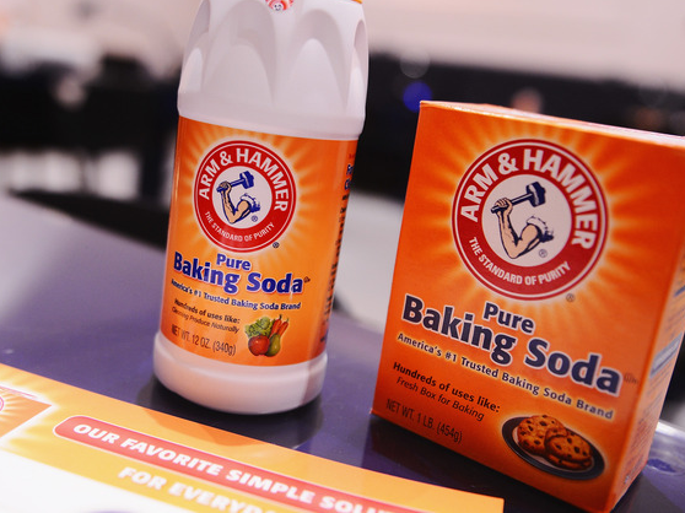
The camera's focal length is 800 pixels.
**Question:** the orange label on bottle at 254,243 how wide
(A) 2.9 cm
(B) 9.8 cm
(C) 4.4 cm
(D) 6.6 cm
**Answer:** D

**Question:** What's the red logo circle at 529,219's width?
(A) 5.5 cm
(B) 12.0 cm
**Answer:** A

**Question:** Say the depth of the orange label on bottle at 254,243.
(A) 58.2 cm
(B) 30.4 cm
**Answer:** B

